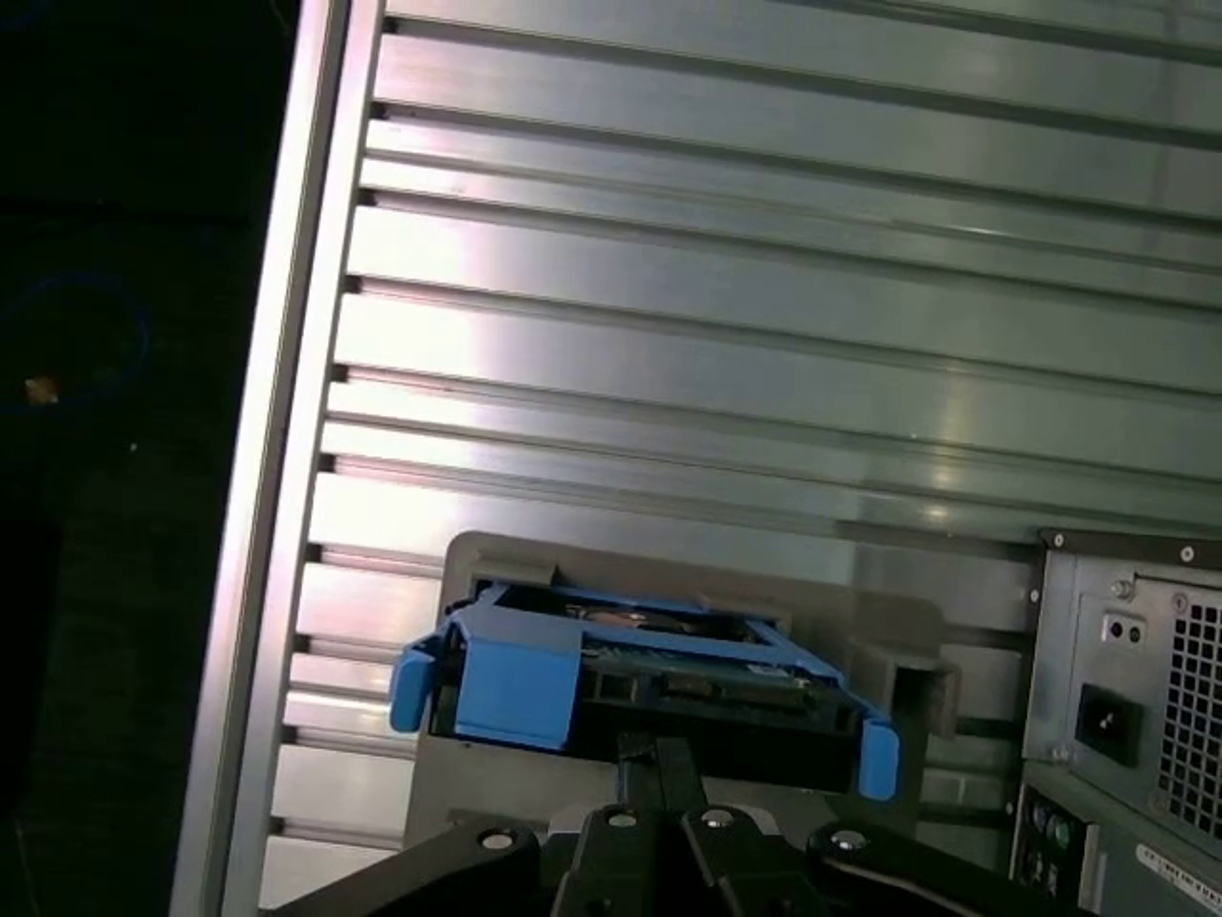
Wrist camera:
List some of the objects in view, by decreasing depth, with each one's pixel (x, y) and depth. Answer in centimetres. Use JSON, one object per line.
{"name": "gray metal computer case", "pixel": [1119, 809], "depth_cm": 27.5}
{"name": "blue hard drive caddy", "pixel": [533, 667], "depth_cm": 17.2}

